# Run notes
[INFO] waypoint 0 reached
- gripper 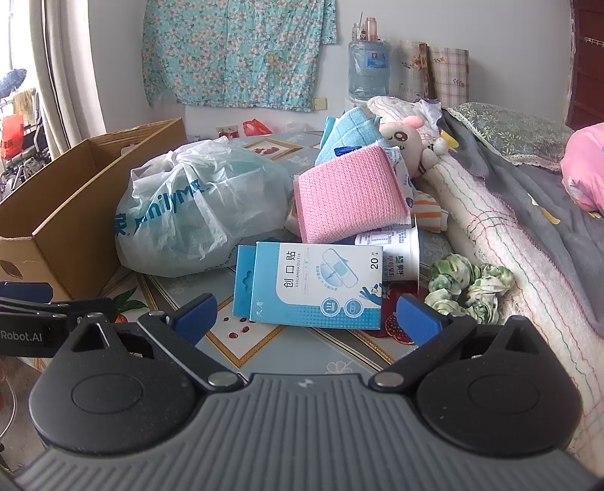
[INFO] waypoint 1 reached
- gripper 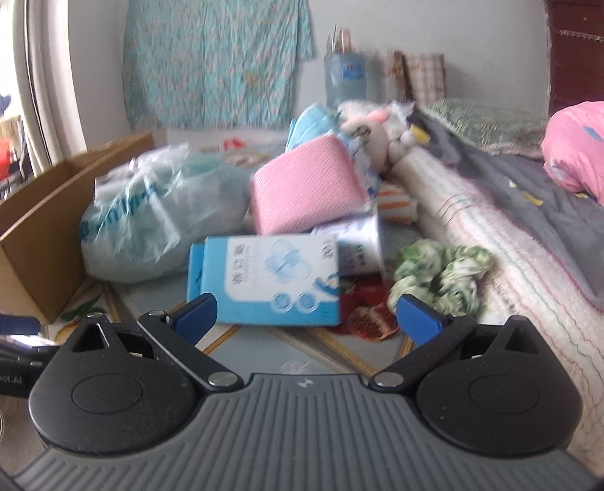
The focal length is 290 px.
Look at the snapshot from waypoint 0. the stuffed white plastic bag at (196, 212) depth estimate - 295 millimetres
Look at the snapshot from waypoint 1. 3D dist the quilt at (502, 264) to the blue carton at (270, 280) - 196 millimetres
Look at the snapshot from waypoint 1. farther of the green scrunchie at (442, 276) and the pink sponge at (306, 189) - the pink sponge
